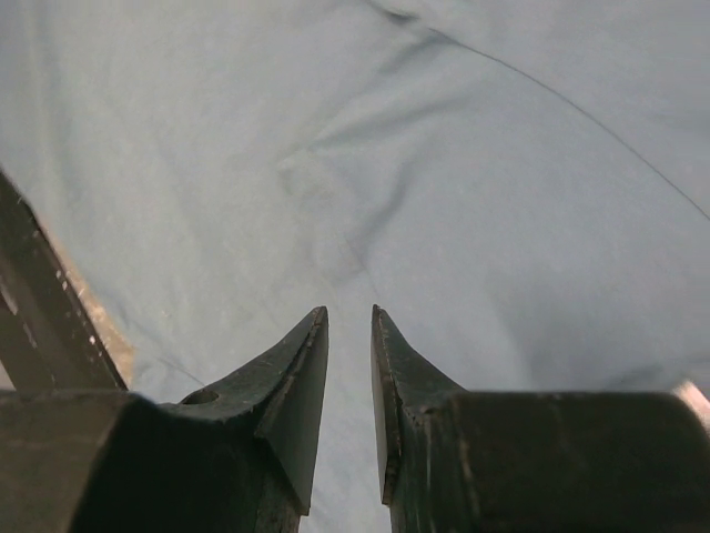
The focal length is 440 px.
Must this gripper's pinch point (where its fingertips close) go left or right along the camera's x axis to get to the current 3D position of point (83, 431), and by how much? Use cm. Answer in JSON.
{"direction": "left", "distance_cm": 1.6}

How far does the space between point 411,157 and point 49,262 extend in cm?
32.2

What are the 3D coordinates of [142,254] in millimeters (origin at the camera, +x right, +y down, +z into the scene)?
(-168, -7, 330)

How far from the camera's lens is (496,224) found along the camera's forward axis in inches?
9.29

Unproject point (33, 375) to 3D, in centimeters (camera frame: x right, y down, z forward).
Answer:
(-29.8, 10.1, 39.0)

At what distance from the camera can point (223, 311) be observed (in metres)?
0.309

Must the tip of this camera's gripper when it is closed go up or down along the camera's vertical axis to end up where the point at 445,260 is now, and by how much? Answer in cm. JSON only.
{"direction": "up", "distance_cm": 2.1}

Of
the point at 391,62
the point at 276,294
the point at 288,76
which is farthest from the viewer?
the point at 276,294

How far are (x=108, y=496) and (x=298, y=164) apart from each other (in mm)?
252

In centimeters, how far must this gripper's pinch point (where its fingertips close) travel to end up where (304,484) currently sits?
5.3

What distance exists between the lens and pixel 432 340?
0.847 ft

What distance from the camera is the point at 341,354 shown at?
11.07 inches

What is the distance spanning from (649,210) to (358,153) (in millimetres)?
155

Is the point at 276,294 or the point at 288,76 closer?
the point at 288,76

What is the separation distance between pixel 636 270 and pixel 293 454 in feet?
0.642

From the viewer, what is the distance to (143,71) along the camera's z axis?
1.008ft

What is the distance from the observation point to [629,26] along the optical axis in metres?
0.203

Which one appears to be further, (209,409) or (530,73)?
(530,73)

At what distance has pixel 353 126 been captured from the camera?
0.257 m

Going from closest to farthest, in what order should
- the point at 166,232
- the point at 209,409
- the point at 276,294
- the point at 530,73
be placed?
1. the point at 209,409
2. the point at 530,73
3. the point at 276,294
4. the point at 166,232

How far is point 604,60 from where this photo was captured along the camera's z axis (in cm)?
20.7

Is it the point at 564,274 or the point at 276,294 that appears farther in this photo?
the point at 276,294

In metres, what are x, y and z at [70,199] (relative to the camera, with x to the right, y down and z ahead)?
(-0.237, -0.053, 0.350)

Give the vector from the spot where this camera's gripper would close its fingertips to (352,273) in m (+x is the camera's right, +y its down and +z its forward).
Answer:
(-0.002, -0.013, 0.121)

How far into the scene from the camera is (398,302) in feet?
0.861

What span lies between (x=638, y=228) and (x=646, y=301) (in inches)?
1.46

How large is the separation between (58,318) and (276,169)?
0.817ft
